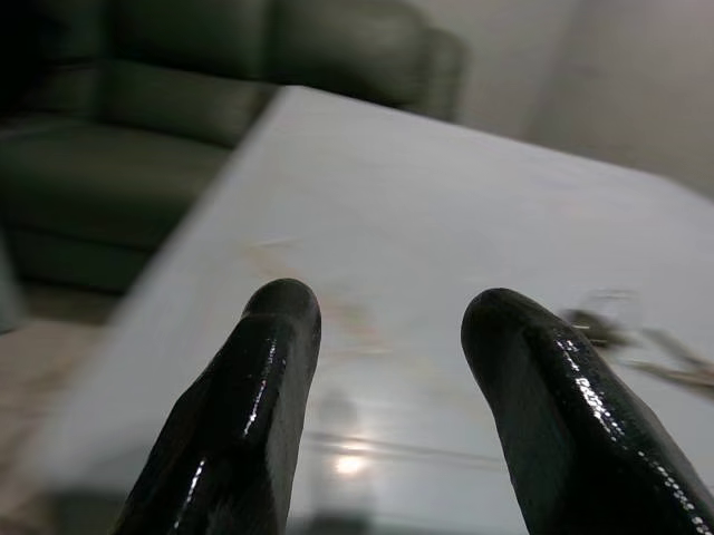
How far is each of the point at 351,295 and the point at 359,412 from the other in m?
0.094

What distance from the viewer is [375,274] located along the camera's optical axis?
0.316 m

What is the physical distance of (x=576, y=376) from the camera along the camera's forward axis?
0.219ft

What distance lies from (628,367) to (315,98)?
0.639m

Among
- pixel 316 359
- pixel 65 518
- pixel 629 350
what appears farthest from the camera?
pixel 629 350

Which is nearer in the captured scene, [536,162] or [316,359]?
[316,359]

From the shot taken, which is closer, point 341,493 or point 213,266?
point 341,493

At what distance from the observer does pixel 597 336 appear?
11.56 inches

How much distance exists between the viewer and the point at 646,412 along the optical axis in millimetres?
64

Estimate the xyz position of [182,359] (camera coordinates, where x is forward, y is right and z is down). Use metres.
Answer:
(0.206, -0.083, 0.043)

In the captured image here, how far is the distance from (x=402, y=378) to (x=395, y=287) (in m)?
0.089

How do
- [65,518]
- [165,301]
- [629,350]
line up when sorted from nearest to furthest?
[65,518], [165,301], [629,350]

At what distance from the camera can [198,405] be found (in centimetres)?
6.3

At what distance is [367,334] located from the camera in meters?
0.254

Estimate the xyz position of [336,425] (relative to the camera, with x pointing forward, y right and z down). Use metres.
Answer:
(0.194, -0.013, 0.068)

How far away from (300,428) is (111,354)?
15.0 cm

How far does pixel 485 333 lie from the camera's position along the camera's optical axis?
9.4 centimetres

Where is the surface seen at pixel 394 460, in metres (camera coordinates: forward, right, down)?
(0.185, 0.012, 0.080)

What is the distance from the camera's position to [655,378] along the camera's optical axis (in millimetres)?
283

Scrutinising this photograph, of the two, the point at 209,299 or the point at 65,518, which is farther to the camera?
the point at 209,299

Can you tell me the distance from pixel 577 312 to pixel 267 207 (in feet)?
0.803

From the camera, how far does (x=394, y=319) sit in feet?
0.895

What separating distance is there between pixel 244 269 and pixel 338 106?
56.5cm
